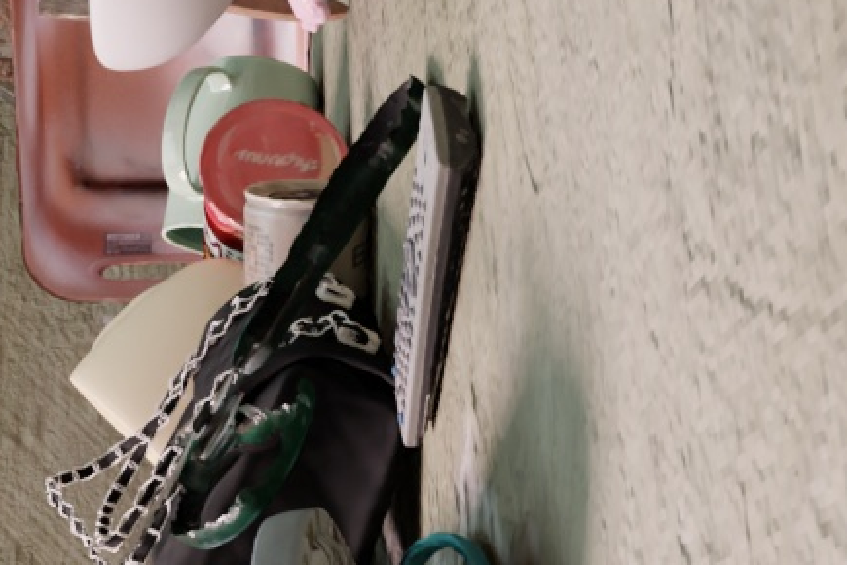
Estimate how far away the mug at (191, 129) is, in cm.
99.2
